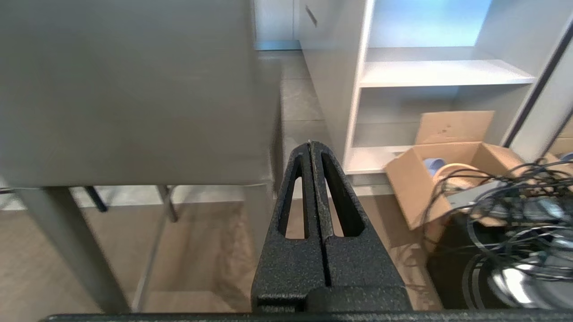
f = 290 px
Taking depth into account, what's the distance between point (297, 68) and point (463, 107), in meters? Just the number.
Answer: 1.256
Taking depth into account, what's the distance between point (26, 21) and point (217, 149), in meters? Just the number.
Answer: 0.212
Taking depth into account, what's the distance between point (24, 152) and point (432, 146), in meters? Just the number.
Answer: 1.038
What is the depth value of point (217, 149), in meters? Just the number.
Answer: 0.353
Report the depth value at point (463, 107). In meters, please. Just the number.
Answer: 1.181
